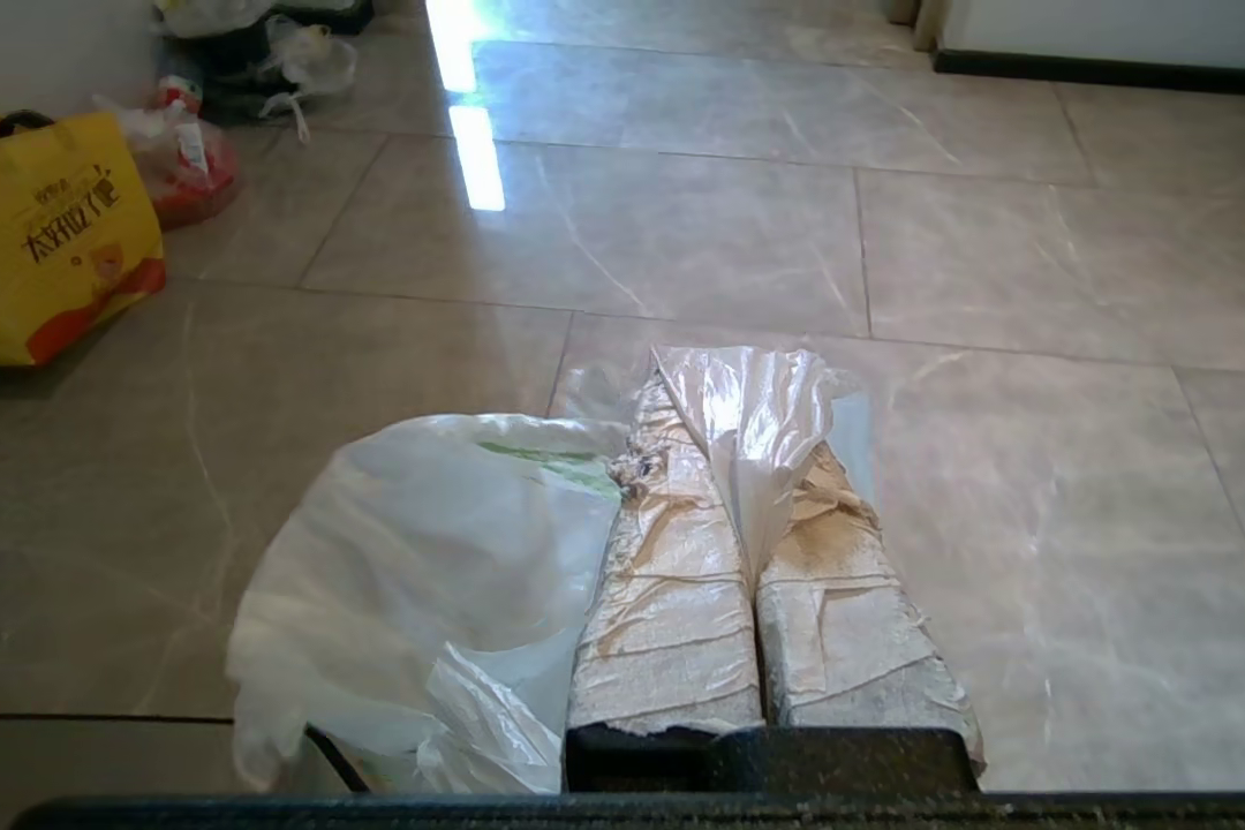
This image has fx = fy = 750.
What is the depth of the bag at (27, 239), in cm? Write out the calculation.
True size ≈ 25.3 cm
Edge pixels: (5, 138), (53, 355)
Size in the image = √((53 − 5)² + (355 − 138)²) = 222 px
Distance from the camera = focal length × true size / size in the image = 750 × 25.3 / 222 = 85.5 cm
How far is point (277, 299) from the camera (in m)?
1.068
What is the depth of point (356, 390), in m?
0.964
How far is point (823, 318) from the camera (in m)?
1.058
